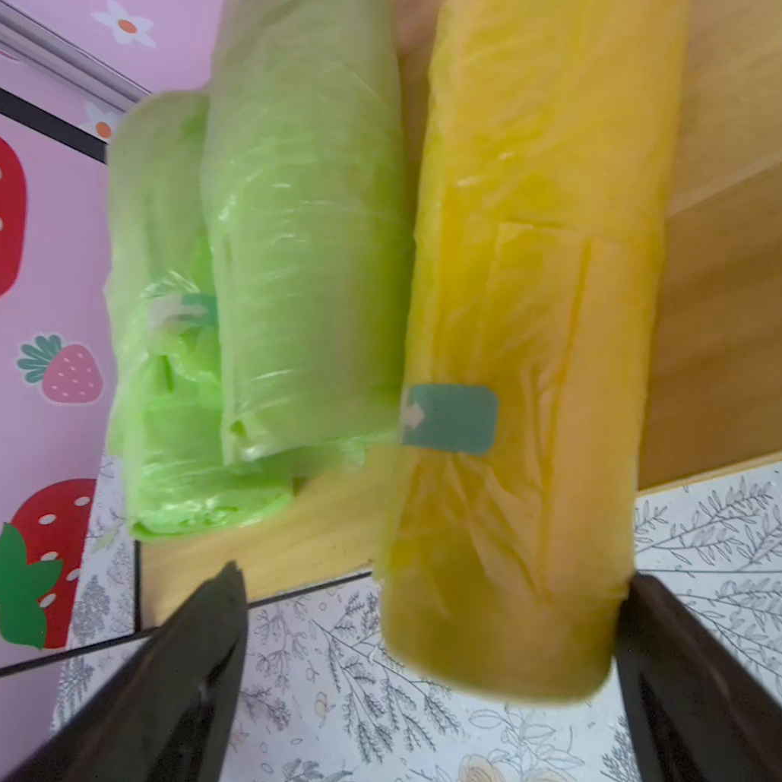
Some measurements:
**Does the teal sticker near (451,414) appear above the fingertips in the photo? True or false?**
True.

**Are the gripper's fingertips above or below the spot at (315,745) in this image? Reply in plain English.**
In the image, the gripper's fingertips are above the spot at (315,745).

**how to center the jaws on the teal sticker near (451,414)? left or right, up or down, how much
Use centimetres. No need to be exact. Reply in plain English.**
0 cm to the right and 3 cm up, then it's aligned.

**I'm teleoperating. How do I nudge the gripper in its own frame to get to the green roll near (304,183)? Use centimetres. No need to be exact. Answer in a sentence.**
In the end effector's own frame, reaching the green roll near (304,183) takes a move of 3 cm to the left, 6 cm up and 7 cm forward.

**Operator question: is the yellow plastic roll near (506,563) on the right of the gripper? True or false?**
True

